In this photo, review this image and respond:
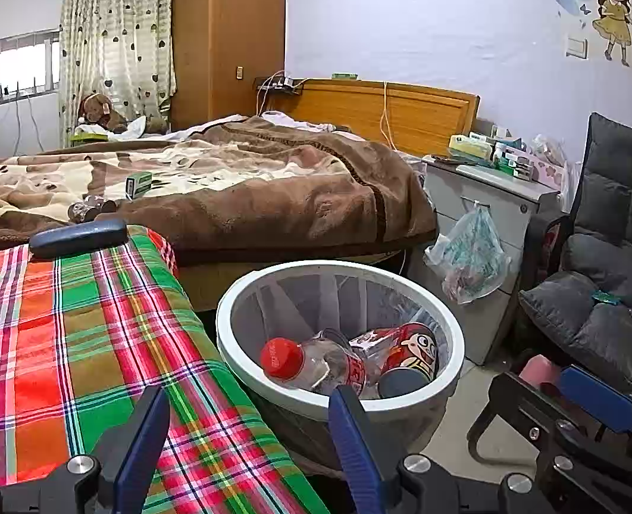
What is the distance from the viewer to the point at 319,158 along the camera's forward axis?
4.043 ft

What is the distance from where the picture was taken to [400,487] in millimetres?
70

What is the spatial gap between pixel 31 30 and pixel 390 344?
3009 millimetres

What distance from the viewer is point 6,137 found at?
184.0 cm

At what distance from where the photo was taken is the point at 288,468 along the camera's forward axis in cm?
19.4

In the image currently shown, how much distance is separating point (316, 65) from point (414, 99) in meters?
0.844

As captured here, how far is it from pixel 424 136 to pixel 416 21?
2.022 ft

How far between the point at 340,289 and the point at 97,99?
2.580m

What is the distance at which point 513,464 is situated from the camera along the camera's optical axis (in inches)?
28.36

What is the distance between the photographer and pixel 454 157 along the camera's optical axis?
1.126 meters

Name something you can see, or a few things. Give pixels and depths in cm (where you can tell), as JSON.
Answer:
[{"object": "brown blanket", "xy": [227, 184]}, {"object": "red cap", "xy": [282, 359], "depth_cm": 25.4}, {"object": "dark case", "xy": [78, 238], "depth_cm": 41.9}, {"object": "red cartoon can", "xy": [411, 351], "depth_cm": 32.0}, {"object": "white-rimmed trash bin", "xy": [450, 321], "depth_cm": 35.5}]

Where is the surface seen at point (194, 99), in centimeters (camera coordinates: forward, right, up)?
(221.3, -77.1, 108.7)

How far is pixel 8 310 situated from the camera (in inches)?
11.12

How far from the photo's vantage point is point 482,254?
0.957 metres

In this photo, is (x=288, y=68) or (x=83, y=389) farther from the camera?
(x=288, y=68)

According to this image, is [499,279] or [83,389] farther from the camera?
[499,279]

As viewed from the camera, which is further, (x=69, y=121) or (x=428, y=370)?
(x=69, y=121)

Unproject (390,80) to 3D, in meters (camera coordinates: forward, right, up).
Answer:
(1.649, 0.397, 0.873)
